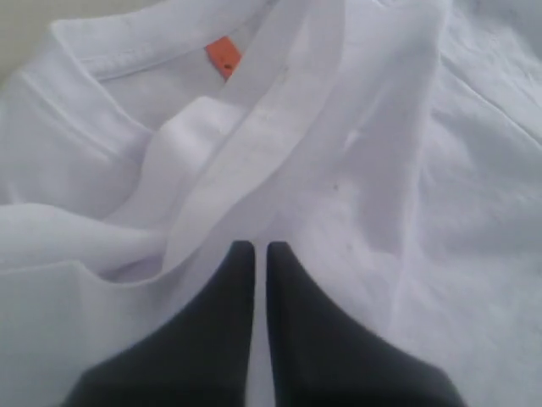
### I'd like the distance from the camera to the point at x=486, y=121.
~0.252 meters.

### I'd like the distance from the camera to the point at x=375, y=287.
~0.203 meters.

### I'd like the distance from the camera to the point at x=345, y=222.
~0.207 meters.

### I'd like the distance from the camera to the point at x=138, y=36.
~0.189 meters.

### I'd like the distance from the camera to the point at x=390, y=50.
~0.234 meters.

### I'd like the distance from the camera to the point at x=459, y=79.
~0.251 meters.

